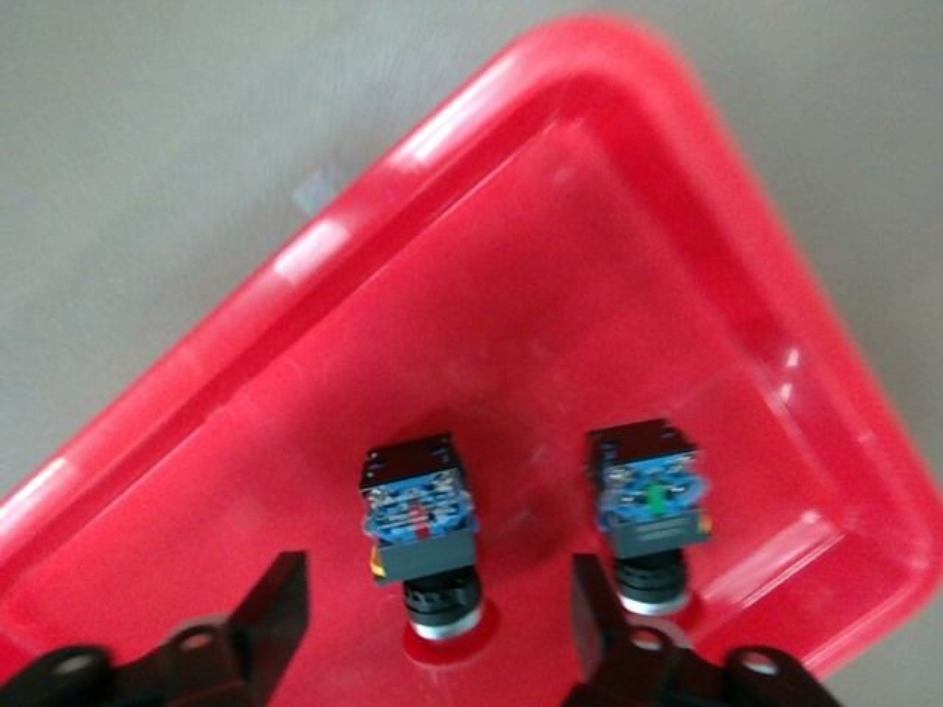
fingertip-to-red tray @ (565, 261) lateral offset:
1.6 inches right.
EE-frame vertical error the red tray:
3.7 inches up.
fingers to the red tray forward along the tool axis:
1.7 inches.
